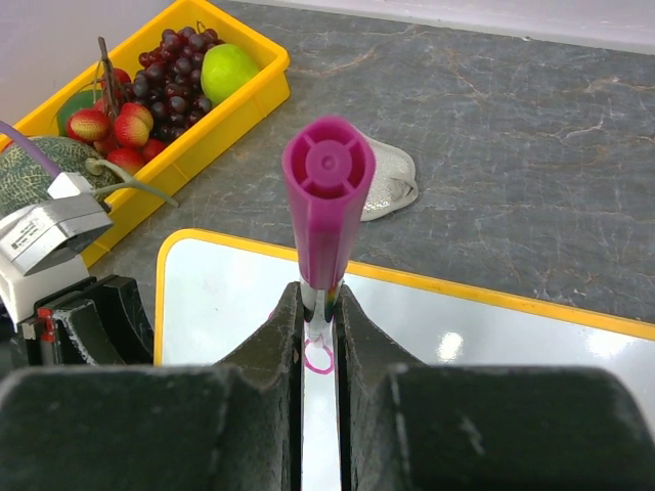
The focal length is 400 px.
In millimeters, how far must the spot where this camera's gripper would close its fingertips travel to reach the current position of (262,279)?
78

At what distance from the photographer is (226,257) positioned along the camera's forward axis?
0.228 meters

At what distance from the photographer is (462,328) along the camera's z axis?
0.577 feet

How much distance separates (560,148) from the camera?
398mm

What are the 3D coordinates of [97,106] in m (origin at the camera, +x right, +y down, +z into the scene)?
(-0.287, -0.175, 0.498)

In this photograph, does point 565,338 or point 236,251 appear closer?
point 565,338

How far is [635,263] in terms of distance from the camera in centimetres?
33.6

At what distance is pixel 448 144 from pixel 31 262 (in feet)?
1.258

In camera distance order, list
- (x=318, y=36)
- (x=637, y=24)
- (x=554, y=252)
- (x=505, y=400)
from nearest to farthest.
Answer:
(x=505, y=400) < (x=554, y=252) < (x=637, y=24) < (x=318, y=36)

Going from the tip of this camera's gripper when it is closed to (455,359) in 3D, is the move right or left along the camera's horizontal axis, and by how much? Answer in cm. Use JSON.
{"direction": "right", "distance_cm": 6.0}

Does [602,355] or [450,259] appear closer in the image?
[602,355]

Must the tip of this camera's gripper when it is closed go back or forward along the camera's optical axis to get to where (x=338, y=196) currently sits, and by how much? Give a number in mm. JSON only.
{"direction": "back", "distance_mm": 93}

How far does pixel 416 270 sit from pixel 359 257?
56mm

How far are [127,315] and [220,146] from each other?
0.928 feet

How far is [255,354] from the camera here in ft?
0.282

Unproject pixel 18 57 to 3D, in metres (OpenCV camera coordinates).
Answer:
(-0.420, -0.258, 0.543)

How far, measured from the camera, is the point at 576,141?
397 mm

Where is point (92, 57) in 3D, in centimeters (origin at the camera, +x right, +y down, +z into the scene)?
(-36.6, -29.6, 62.1)

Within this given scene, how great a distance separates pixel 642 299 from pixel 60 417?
404 millimetres

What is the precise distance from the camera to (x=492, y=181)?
400 mm

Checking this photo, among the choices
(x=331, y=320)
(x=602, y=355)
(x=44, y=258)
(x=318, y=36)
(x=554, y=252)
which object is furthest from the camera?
(x=318, y=36)

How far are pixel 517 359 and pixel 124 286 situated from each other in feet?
0.774

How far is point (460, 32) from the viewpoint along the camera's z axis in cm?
50.0

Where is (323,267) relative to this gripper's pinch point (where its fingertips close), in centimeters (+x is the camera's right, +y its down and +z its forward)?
(0.2, -1.4, -6.8)

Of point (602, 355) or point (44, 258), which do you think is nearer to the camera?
point (602, 355)

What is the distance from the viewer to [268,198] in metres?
0.458

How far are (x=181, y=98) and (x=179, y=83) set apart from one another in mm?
49
